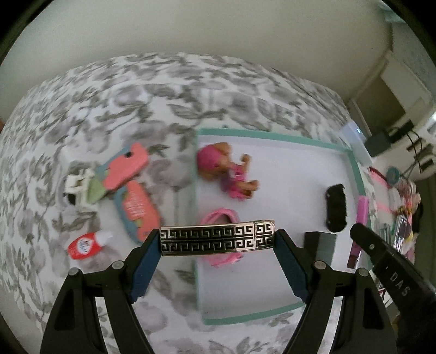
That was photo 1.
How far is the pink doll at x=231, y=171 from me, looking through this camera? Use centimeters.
18.3 cm.
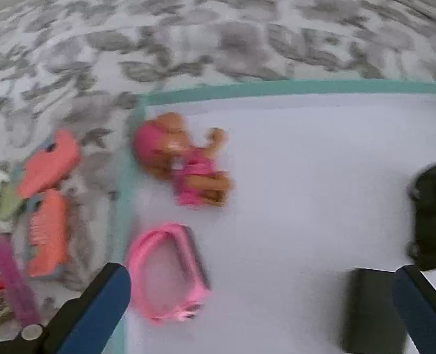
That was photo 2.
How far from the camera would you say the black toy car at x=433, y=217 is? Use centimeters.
16.7 cm.
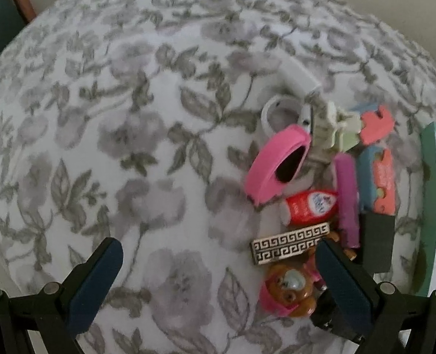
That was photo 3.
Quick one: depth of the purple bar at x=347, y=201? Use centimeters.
16.2 cm.
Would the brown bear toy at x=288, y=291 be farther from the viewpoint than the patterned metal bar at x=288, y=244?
Nope.
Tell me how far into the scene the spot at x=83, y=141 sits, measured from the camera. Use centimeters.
21.4 cm.
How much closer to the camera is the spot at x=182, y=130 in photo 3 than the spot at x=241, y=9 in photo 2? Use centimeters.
10.3 cm.
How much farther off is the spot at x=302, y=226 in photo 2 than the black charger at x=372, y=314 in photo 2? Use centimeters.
5.7 cm.
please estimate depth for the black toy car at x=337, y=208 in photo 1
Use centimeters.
20.3 cm.
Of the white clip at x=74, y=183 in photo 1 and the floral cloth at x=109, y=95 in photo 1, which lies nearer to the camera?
The white clip.
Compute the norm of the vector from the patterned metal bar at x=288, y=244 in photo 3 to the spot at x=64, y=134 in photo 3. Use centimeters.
26.0 cm.
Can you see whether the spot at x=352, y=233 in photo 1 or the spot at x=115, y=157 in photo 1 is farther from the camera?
The spot at x=115, y=157 in photo 1.
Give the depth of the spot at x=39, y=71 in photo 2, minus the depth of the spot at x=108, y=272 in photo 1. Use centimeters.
26.3 cm.
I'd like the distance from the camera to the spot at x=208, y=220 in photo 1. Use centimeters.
18.0 cm.
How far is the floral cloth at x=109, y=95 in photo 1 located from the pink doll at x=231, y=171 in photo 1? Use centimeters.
29.4 cm.
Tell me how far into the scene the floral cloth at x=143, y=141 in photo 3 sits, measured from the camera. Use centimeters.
21.2 cm.
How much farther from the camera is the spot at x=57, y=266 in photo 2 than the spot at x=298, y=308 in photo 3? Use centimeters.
7.6 cm.
